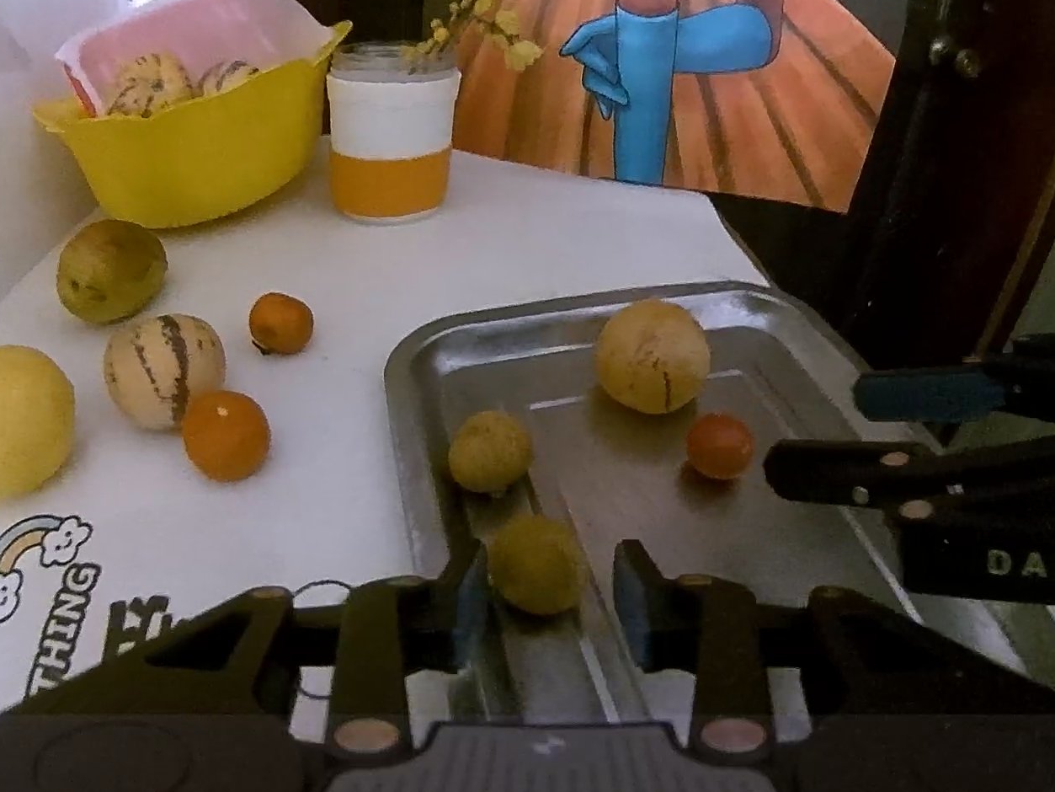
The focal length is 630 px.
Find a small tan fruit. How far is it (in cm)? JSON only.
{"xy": [536, 563], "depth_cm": 16.9}
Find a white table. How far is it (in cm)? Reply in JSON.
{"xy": [546, 240], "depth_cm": 37.7}
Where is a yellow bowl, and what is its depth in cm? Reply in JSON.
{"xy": [199, 154], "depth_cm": 29.1}
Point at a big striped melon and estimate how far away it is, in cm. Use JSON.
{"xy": [652, 356], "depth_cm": 23.2}
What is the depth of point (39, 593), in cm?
14.8
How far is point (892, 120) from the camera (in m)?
0.703
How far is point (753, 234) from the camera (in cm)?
81.3
